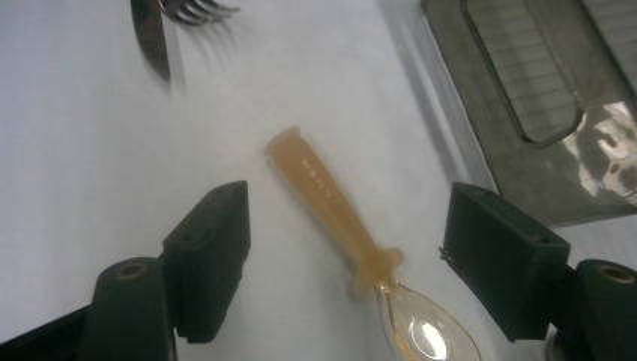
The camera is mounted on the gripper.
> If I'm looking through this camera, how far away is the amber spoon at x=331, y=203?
150 mm
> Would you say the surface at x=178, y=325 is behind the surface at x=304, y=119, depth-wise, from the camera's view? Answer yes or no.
no
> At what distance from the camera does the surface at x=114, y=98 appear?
167 mm
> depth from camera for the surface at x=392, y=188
164 mm
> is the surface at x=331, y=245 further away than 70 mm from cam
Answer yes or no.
yes
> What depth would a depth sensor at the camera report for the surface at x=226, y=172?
160 mm
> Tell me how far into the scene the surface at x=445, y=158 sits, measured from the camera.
170 mm
